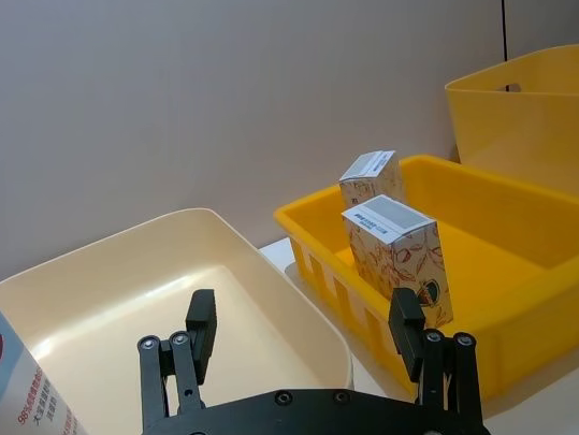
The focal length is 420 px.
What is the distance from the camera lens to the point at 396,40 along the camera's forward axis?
501 mm

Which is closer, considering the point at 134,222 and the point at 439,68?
the point at 134,222

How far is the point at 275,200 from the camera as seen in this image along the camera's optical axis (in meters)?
0.507

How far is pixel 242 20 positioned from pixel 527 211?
0.322 m

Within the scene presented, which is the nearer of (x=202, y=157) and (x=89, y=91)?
(x=89, y=91)

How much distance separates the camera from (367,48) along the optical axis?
49.0 centimetres

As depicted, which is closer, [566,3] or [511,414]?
[511,414]

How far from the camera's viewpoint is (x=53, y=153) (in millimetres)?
406

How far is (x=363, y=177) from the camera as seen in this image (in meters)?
0.348

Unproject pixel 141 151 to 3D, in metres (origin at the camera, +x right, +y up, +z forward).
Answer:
(-0.152, 0.067, 0.434)

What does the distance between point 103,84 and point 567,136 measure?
1.413ft

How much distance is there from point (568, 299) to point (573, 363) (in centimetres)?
6.1

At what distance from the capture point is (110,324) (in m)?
0.434

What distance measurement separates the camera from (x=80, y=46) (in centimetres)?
38.6

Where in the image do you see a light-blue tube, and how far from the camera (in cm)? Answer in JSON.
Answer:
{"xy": [5, 378], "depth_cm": 19.9}

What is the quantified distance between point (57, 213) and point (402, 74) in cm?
42.0

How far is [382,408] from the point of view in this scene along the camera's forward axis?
0.404ft

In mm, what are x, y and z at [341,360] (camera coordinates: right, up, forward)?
(29, -79, 233)
